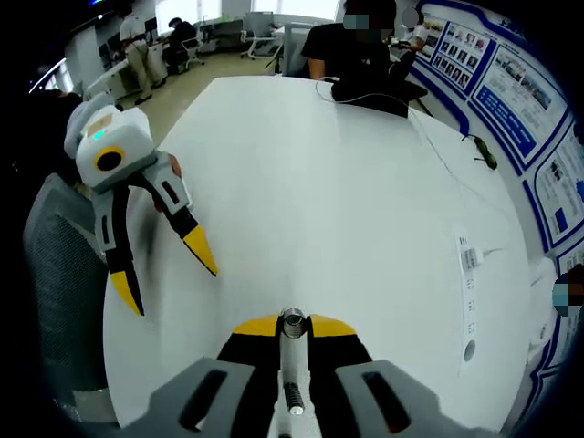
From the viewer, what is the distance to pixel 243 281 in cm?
20.3

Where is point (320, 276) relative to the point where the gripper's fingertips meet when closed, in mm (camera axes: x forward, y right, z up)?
(90, 25, 3)

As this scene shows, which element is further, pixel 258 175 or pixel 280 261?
pixel 258 175

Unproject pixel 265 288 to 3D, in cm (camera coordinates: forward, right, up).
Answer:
(20.2, -3.3, -7.0)

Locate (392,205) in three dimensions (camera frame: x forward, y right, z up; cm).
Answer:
(27.2, 15.2, 3.0)

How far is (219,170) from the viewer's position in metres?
0.265

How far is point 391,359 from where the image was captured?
0.175 meters

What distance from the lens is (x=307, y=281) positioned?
21.1 centimetres

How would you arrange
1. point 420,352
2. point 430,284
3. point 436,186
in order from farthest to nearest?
point 436,186, point 430,284, point 420,352

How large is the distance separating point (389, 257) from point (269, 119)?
1.051 feet

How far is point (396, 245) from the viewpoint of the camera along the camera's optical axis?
0.243 meters

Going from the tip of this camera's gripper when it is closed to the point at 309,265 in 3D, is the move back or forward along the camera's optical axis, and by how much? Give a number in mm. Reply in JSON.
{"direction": "forward", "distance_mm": 94}

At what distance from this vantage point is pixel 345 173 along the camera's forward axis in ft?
0.942

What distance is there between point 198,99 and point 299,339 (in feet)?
1.759

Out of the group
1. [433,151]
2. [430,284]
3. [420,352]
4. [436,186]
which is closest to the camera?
[420,352]

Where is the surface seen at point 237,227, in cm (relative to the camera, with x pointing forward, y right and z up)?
(23.0, -7.1, -0.3)

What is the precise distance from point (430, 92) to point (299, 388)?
11.486 feet

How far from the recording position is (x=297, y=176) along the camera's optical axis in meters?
0.273

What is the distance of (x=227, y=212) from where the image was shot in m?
0.237

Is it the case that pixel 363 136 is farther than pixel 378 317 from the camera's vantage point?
Yes

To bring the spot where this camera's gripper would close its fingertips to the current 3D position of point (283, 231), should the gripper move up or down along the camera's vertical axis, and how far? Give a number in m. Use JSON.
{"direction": "up", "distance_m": 0.054}

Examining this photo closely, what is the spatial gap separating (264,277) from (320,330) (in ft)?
0.439

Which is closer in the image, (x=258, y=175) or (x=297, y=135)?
(x=258, y=175)

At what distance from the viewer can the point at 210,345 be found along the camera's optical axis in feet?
0.546

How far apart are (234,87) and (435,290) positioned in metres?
0.616

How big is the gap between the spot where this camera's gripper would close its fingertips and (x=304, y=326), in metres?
0.015

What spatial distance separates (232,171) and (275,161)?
0.067 m
